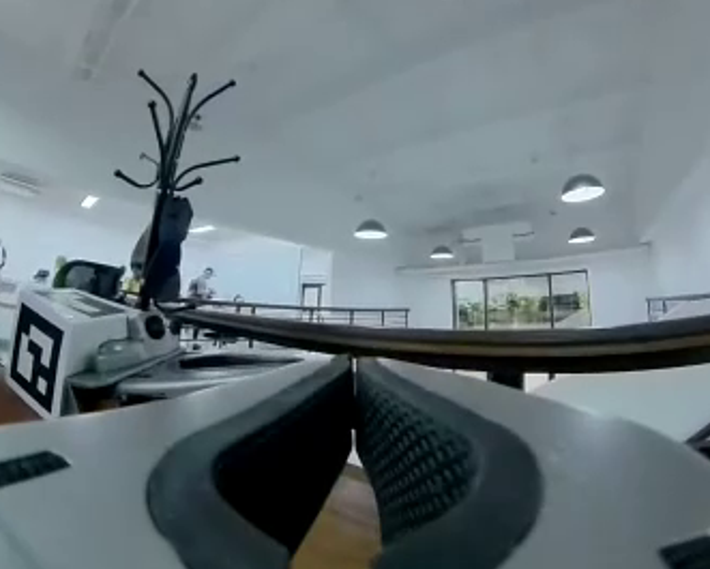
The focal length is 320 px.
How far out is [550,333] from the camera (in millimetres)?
595

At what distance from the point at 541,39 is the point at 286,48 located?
3113 mm

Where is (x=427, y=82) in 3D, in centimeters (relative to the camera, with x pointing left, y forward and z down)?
(-100.3, 364.8, -261.0)

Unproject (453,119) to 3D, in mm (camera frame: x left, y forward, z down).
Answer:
(-1550, 4373, -2455)

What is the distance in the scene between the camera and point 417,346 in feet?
2.43

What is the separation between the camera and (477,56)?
3.15 m

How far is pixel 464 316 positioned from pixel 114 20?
351.77 inches

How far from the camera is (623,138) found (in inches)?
173.15

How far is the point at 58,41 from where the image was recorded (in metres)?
2.38

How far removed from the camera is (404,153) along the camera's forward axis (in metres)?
5.36

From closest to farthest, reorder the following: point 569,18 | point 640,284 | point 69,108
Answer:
point 569,18 → point 69,108 → point 640,284

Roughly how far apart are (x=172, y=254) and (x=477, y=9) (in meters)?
3.67

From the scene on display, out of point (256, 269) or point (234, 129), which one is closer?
point (234, 129)

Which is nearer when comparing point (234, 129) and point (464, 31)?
point (464, 31)

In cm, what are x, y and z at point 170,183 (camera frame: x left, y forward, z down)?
(60.9, 93.4, -30.4)

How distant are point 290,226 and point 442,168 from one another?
3561 mm

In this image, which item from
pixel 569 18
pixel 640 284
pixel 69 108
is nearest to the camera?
pixel 569 18

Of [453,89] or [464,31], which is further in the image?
[453,89]

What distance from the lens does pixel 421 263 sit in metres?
8.46

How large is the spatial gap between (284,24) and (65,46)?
2.97 meters

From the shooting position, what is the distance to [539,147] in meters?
4.89

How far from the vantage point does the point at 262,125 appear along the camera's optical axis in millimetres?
4610

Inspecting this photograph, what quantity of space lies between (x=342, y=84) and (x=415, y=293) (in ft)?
18.75
